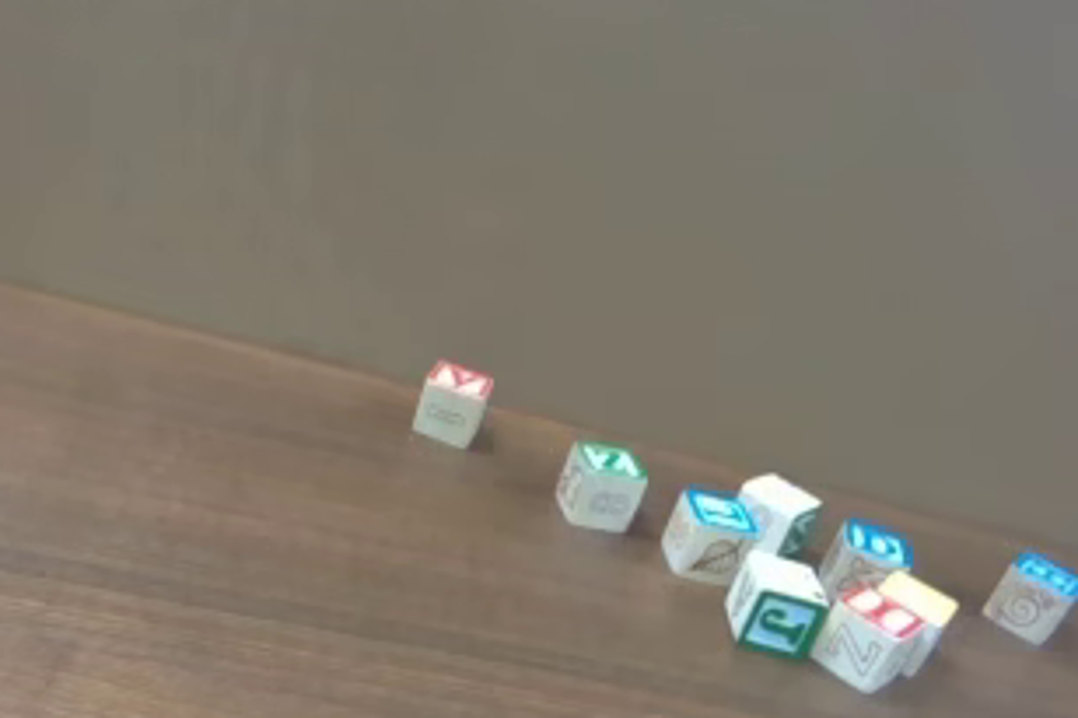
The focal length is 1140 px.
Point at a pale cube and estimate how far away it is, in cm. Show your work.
Position in the image: (603, 478)
Endpoints: (587, 528), (615, 445)
Size in the image = √((615 − 587)² + (528 − 445)²) = 88 px
Real size ≈ 4.1 cm
Distance = focal length × real size / size in the image = 1140 × 4.1 / 88 = 53.1 cm
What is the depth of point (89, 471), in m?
0.470
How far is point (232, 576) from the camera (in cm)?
43.0
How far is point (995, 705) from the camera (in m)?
0.491
